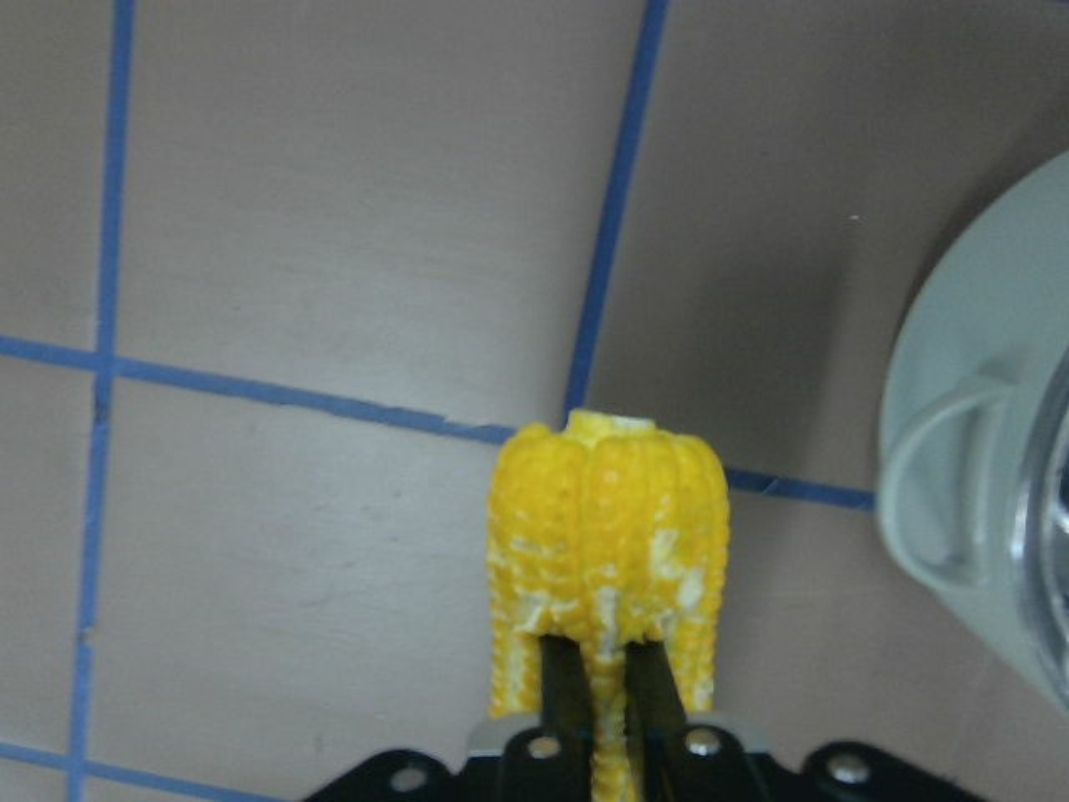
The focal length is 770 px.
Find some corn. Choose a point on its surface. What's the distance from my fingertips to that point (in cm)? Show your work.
Where the fingertips would meet: pixel (599, 682), depth ≈ 16.0 cm
Corn: pixel (607, 543), depth ≈ 14.3 cm
Ahead = object depth − fingertip depth = 14.3 − 16.0 = -1.7 cm
Right of the fingertips ≈ 0.0 cm
Down from the fingertips ≈ -3.2 cm
Distance = √(ahead² + right² + down²) = √((-1.7)² + 0.0² + (-3.2)²) = 3.6 cm
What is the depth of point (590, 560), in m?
0.144
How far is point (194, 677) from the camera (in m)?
0.427
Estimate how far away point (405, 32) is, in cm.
34.8
